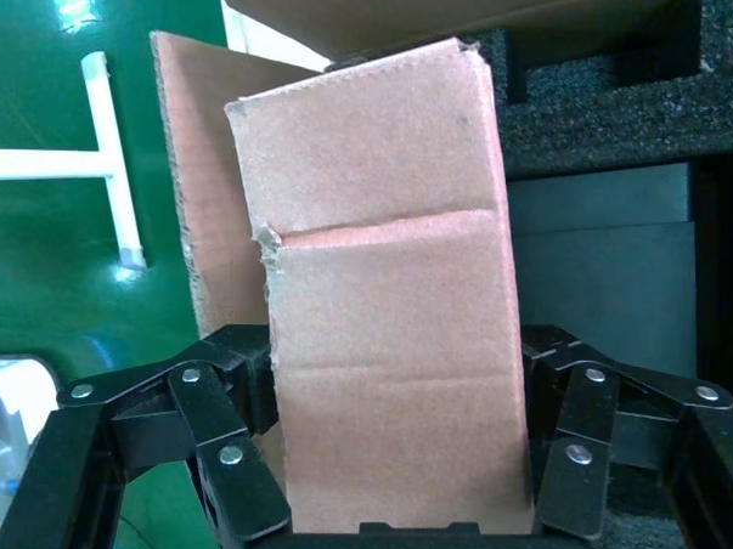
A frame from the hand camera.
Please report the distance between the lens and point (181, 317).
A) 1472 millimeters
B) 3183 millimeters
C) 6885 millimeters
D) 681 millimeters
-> A)
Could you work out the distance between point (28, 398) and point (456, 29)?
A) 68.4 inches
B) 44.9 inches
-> A)
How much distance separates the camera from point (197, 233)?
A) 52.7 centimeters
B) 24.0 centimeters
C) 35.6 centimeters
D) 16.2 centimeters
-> B)
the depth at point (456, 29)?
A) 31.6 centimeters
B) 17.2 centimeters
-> A)
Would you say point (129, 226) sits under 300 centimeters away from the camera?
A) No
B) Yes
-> B)
